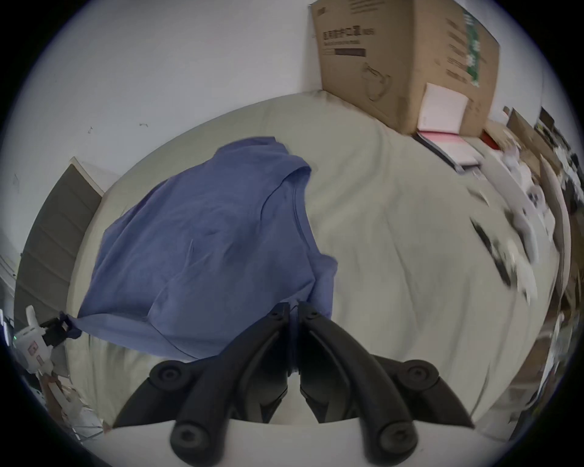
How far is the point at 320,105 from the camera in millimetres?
500

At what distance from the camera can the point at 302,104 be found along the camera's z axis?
530 mm

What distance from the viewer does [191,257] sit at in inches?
8.84

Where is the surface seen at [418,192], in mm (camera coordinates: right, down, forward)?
(210, -68, 232)

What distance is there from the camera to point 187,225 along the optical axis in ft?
0.864

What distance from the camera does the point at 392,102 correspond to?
0.319m

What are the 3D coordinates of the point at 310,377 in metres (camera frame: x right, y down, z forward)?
(0.010, 0.077, 0.072)

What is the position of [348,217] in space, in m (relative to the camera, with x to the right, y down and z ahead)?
(0.077, -0.022, 0.228)

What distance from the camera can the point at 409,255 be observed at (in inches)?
7.23

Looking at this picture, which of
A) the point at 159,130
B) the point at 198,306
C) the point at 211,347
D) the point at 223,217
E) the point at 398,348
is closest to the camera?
the point at 398,348

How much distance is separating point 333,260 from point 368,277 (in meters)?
0.046

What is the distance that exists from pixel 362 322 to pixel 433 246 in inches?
5.59

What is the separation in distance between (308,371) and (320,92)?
36.11 inches

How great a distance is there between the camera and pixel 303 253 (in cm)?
19.4

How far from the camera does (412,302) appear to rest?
154 mm

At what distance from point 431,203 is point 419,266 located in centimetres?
11.9

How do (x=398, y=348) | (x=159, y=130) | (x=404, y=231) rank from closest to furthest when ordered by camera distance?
(x=398, y=348) < (x=404, y=231) < (x=159, y=130)

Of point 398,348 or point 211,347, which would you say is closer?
point 398,348

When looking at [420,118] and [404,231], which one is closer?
[404,231]

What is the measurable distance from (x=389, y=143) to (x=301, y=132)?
215 millimetres

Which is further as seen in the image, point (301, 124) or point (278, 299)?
point (301, 124)

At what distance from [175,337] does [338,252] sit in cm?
23.3

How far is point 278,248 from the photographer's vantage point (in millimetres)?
204
